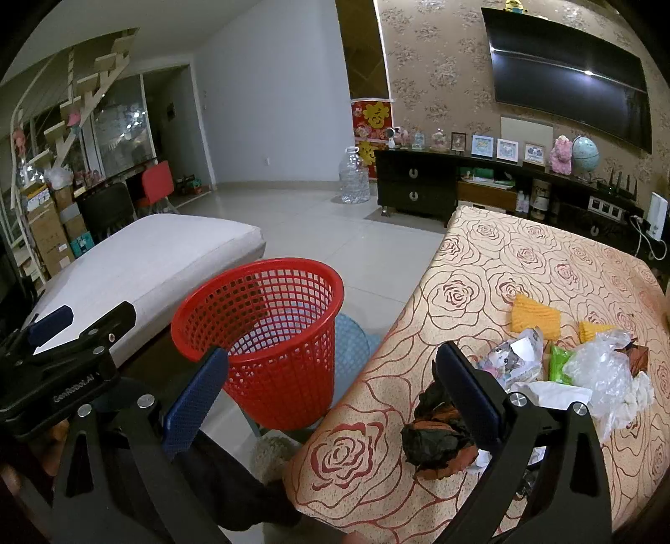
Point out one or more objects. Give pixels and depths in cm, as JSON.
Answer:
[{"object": "rose-patterned tablecloth", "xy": [522, 268], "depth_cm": 37.6}, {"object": "crumpled black-and-orange wrapper", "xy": [435, 440], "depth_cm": 13.8}]

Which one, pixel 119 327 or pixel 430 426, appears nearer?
pixel 119 327

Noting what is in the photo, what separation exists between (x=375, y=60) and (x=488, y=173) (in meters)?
1.176

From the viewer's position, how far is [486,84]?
1.095 meters

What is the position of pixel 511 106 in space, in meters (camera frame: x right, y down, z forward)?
(1.146, -1.088, 1.075)

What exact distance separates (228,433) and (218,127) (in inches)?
134.93

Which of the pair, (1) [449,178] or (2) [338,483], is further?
(1) [449,178]

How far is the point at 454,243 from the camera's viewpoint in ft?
1.542

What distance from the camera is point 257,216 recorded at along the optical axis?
2.005m

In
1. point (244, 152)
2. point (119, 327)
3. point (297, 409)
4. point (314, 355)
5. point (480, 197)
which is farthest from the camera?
point (244, 152)

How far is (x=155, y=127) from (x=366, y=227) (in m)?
4.940

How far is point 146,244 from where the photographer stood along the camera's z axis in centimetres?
59.8

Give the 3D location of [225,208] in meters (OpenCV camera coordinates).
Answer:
(-1.080, -0.684, 2.402)

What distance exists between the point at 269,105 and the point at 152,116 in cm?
350.2

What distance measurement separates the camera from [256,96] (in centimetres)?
215.9

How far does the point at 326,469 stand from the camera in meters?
0.177

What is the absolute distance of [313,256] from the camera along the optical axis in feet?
4.365

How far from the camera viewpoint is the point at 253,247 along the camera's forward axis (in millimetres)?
606
